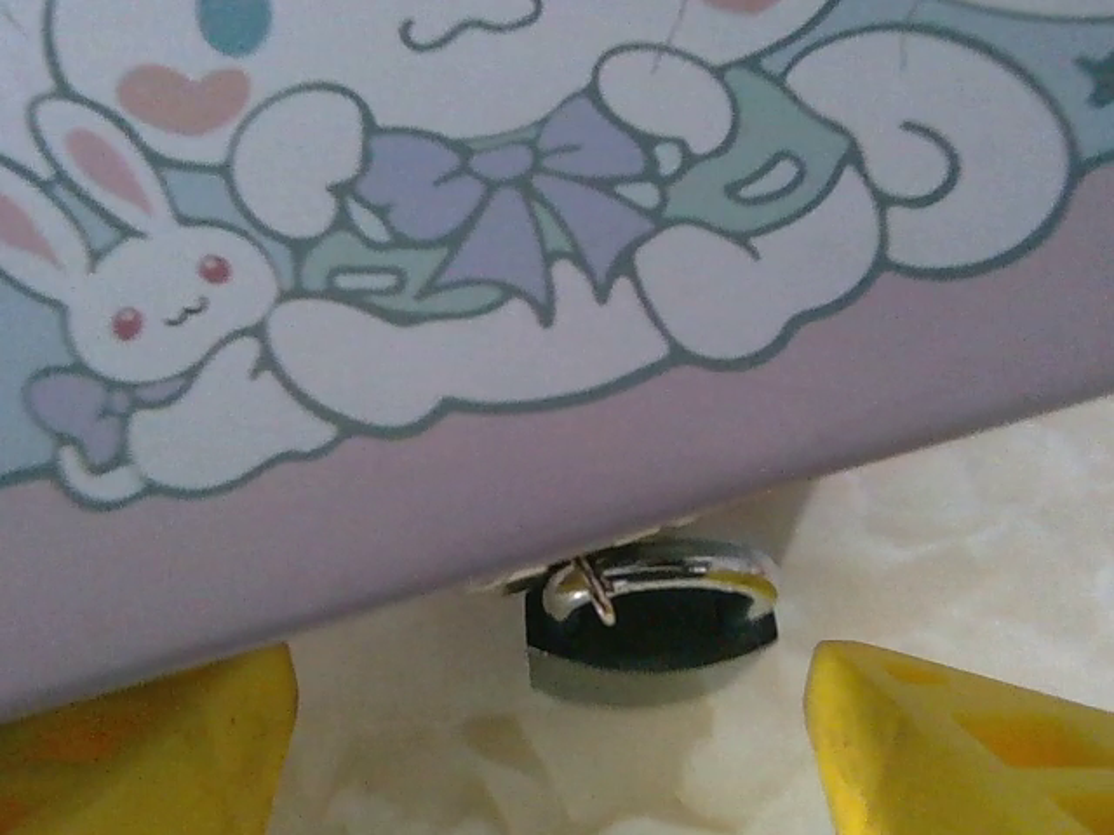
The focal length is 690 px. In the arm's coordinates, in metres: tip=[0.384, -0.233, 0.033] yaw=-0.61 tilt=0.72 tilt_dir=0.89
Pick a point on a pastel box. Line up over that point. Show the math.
Pastel box: at (523, 261)
Spot straight below the gripper: (543, 661)
Offset right in the image ≈ -0.006 m
Offset up in the image ≈ 0.031 m
Image right, in the arm's axes = (cos(yaw), sin(yaw)) = (cos(-0.61), sin(-0.61)) = (0.820, -0.573)
Image up, in the arm's axes = (-sin(yaw), cos(yaw)) = (0.573, 0.820)
Move = offset right × image right + offset up × image up = -0.006 × (0.820, -0.573) + 0.031 × (0.573, 0.820) = (0.013, 0.029) m
New position = tip + move = (0.384, -0.233) + (0.013, 0.029) = (0.397, -0.204) m
Length of the move = √(0.013² + 0.029²) = 0.032 m
Lined up before moving (within 0.02 m)? 0.032 ≥ 0.02, so no
